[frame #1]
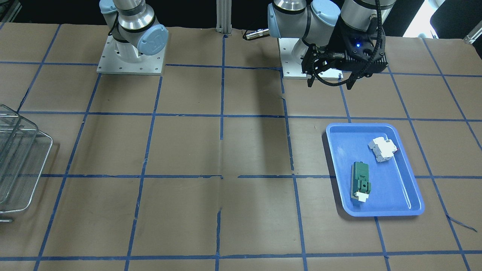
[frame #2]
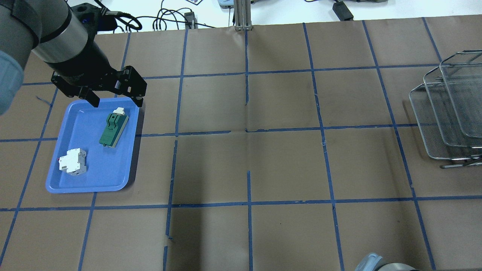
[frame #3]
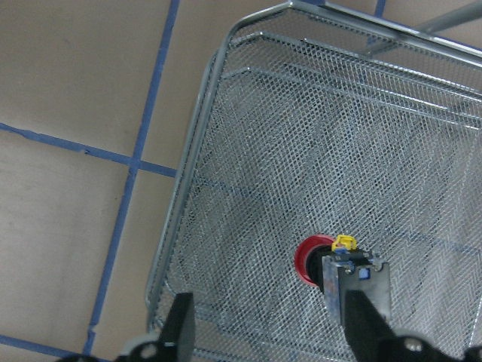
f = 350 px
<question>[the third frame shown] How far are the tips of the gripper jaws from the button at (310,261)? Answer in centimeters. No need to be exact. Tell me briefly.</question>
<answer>17 cm from the fingertips.</answer>
